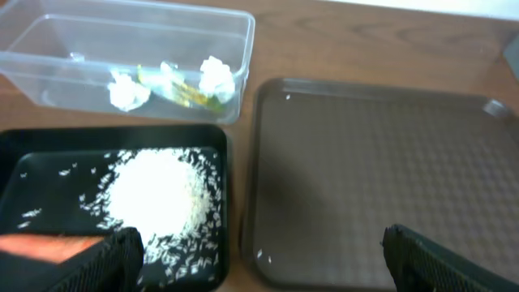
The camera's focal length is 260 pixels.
Q1. I want to point straight at the carrot located at (44, 247). In my camera view, up or down? Reply in plain English.
A1. Direction: down.

Q2. Would moving the gripper 20 cm in its pointing direction leave it still before the carrot located at (44, 247)?
A2. no

Q3. right shift needed to reach the carrot located at (44, 247)?
A3. no

